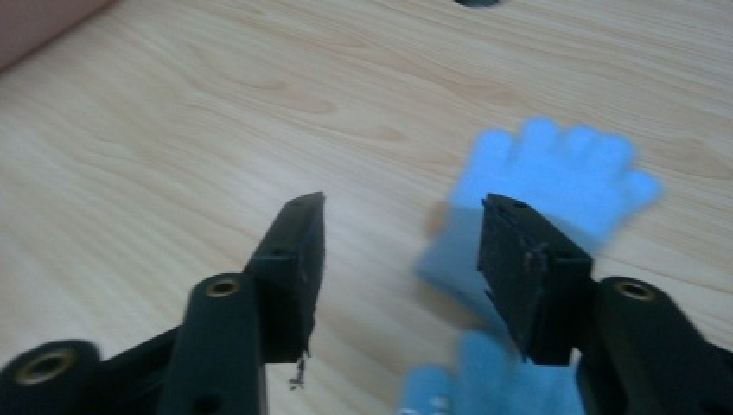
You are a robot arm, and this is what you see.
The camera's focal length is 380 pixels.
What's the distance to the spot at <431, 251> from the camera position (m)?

0.168 m from the camera.

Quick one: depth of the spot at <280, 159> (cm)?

Estimated at 21.9 cm.

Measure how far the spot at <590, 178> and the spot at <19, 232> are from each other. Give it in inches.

About 12.0 in, straight-line.

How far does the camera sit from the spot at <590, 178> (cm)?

Approximately 18.5 cm.

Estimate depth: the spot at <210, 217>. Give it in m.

I'd estimate 0.203 m.

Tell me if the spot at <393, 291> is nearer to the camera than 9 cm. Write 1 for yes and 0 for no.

0

